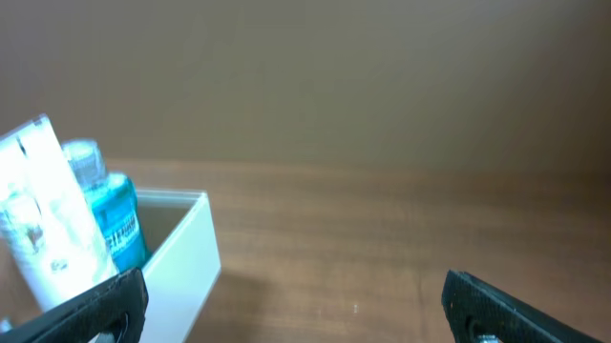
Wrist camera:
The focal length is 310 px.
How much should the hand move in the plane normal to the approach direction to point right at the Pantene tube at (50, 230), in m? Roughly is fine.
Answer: left: 0.14; down: 0.03
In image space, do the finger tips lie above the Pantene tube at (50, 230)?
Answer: no
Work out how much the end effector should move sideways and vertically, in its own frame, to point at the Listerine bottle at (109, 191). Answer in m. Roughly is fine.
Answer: left: 0.17; down: 0.06
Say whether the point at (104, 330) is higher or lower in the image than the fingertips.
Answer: lower
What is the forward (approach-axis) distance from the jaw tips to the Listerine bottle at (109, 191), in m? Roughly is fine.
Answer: 0.17
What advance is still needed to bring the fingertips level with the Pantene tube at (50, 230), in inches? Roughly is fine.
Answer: 3
